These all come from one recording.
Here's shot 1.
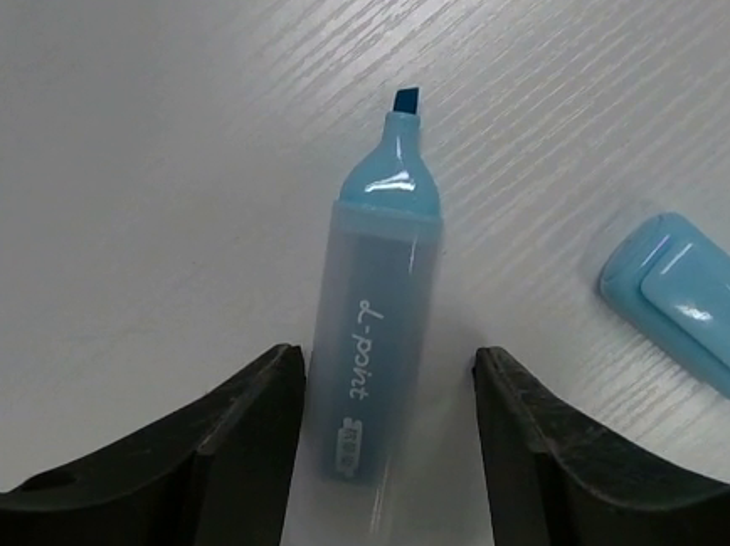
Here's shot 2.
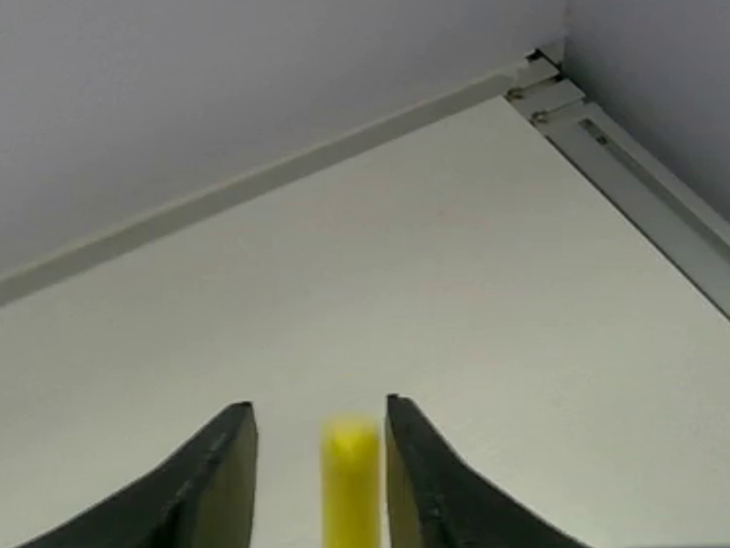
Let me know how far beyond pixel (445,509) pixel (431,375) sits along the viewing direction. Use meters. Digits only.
0.269
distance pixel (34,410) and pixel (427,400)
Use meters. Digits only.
0.197
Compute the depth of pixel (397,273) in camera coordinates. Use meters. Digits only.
0.403
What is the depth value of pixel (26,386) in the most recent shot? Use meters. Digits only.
0.390
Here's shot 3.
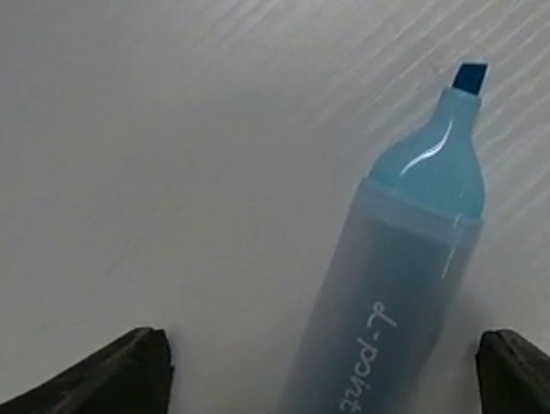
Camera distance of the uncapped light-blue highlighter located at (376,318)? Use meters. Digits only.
0.136
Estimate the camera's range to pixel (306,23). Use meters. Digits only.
0.142
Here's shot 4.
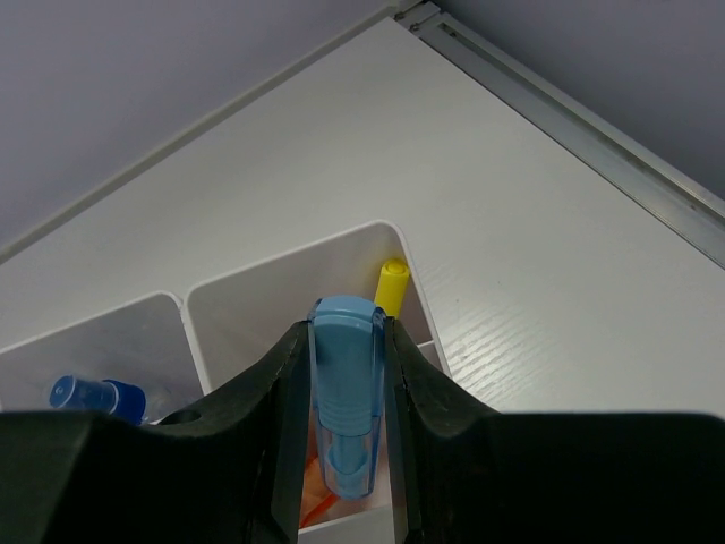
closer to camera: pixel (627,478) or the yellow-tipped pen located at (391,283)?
pixel (627,478)
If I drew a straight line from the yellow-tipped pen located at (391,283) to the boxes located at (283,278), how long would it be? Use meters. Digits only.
0.046
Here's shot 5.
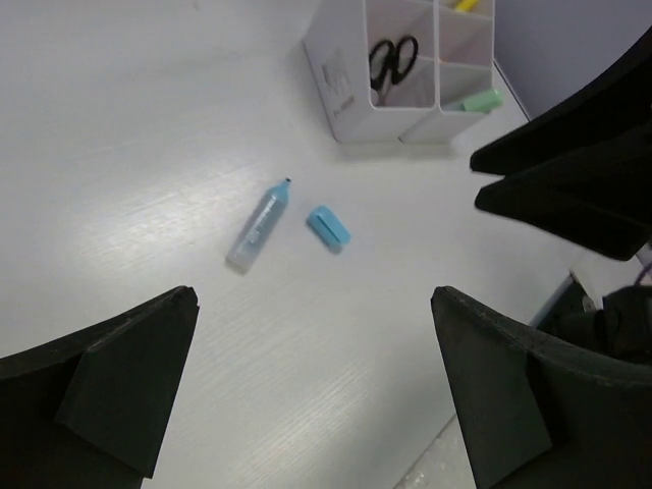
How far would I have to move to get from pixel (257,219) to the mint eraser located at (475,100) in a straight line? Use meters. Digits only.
0.296
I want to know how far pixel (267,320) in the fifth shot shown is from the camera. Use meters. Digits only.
0.345
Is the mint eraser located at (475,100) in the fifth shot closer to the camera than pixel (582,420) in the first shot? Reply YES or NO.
NO.
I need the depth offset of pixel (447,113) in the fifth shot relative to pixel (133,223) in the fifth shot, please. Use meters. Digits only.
0.127
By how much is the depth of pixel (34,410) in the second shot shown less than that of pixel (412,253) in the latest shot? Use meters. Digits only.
0.068
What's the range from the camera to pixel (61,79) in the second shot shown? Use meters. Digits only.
0.404
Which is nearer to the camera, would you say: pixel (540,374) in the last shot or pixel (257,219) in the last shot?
pixel (540,374) in the last shot
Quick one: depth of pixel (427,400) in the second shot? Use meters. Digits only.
0.351
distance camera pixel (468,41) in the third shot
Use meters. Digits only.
0.139
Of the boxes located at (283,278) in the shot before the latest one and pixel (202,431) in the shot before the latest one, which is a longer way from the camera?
boxes located at (283,278) in the shot before the latest one
